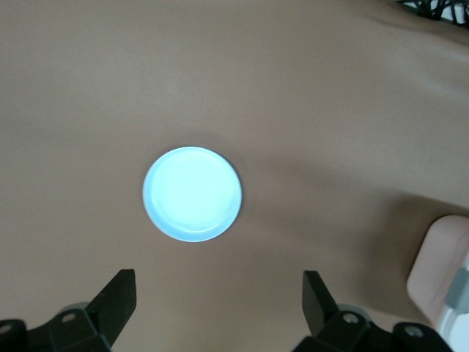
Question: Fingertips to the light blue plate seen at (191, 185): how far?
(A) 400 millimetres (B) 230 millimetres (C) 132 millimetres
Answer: A

